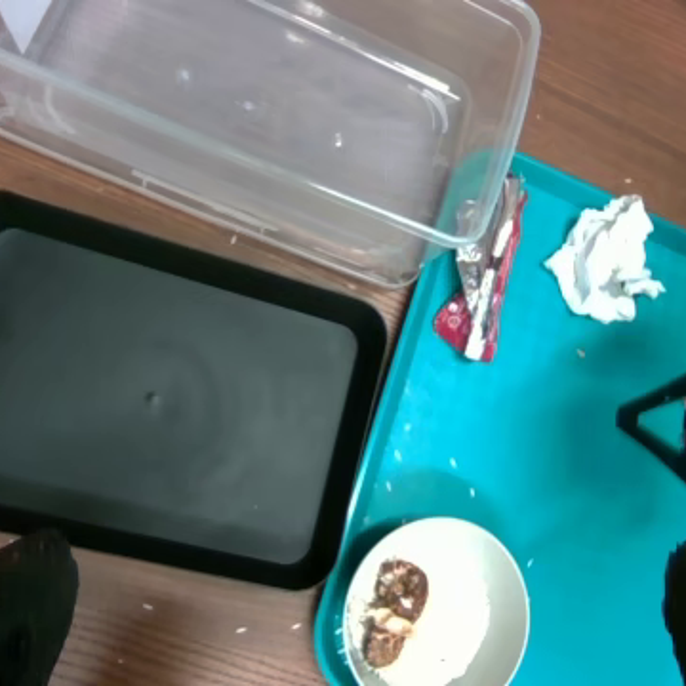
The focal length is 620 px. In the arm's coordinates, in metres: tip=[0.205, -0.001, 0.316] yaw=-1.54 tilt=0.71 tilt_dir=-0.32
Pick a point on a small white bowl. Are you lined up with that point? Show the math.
Small white bowl: pixel (433, 540)
Spot straight below the gripper: (229, 491)
Gap right in the picture ≈ 0.131 m
Gap up in the picture ≈ -0.030 m
Picture right, in the arm's axes = (cos(yaw), sin(yaw)) = (cos(-1.54), sin(-1.54)) = (0.031, -1.000)
Picture up, in the arm's axes = (-sin(yaw), cos(yaw)) = (1.000, 0.031)
Move = gap right · picture right + gap up · picture up = 0.131 · (0.031, -1.000) + (-0.030) · (1.000, 0.031) = (-0.026, -0.132) m
Goal = tip + move = (0.205, -0.001) + (-0.026, -0.132) = (0.179, -0.133) m
Length of the move = √((-0.026)² + (-0.132)²) = 0.135 m
Lined up (within 0.02 m)? 0.135 ≥ 0.02, so no
